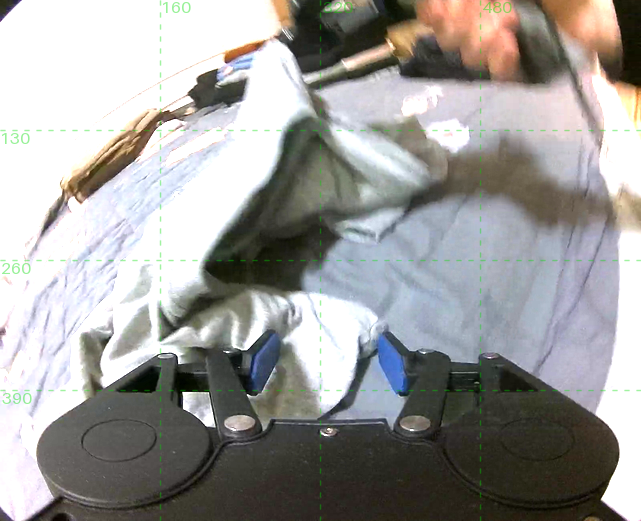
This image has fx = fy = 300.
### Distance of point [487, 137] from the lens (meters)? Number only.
0.282

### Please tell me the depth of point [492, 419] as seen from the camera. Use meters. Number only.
0.053

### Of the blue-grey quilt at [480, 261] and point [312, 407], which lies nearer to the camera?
point [312, 407]

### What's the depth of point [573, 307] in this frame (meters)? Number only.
0.126

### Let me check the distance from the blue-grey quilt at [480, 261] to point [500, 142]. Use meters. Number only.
0.187

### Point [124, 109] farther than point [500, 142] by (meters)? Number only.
0.956

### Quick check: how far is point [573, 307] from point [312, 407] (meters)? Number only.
0.154

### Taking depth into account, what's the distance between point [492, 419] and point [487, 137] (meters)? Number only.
0.323

